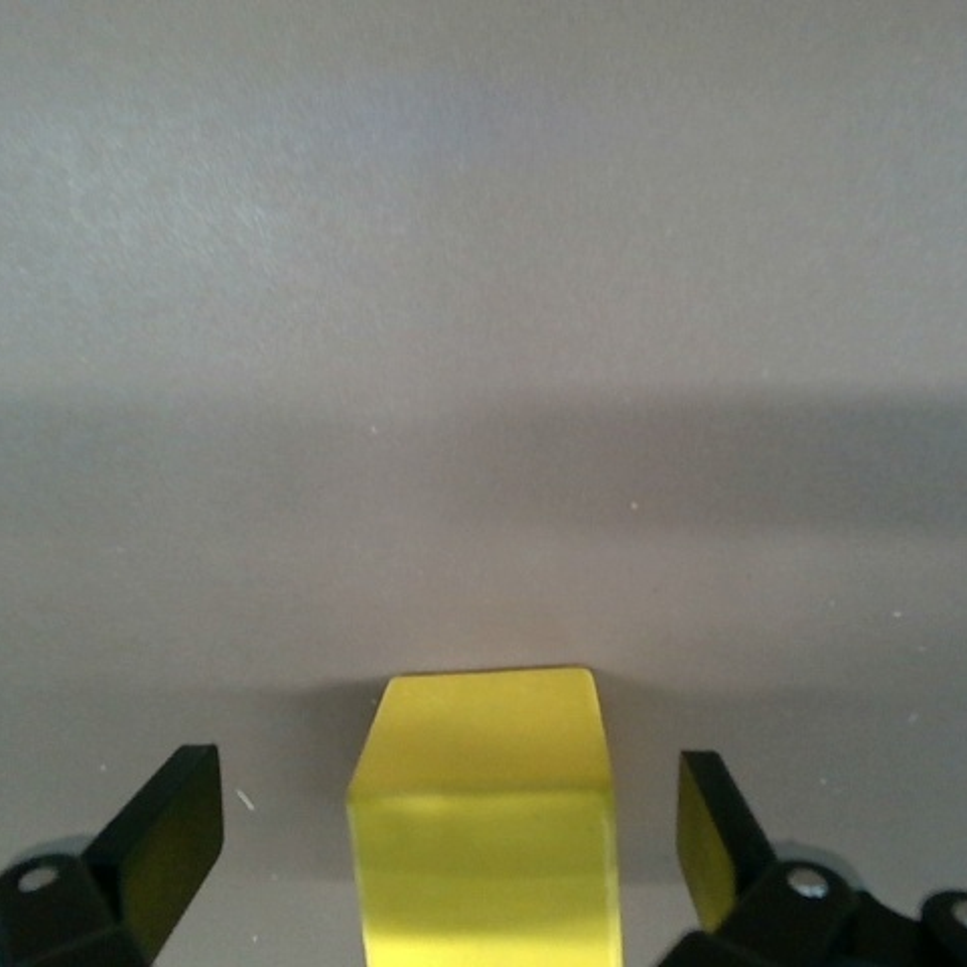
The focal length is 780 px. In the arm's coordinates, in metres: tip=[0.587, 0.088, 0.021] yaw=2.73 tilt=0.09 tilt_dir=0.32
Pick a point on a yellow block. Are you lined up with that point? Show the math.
Yellow block: at (478, 796)
Spot straight below the gripper: (457, 770)
Offset right in the picture: about 0.007 m
Offset up in the picture: about 0.006 m (measured parallel to the ground, though from here the point appears below the landing spot)
Picture right, in the arm's axes = (cos(yaw), sin(yaw)) = (cos(2.73), sin(2.73)) = (-0.916, 0.400)
Picture up, in the arm's axes = (-sin(yaw), cos(yaw)) = (-0.400, -0.916)
Move = offset right * picture right + offset up * picture up = 0.007 * (-0.916, 0.400) + 0.006 * (-0.400, -0.916) = (-0.009, -0.003) m
Target = tip + move = (0.587, 0.088) + (-0.009, -0.003) = (0.578, 0.085) m
Length of the move = sqrt((-0.009)^2 + (-0.003)^2) = 0.009 m
Lined up (within 0.02 m)? 0.009 < 0.02, so yes
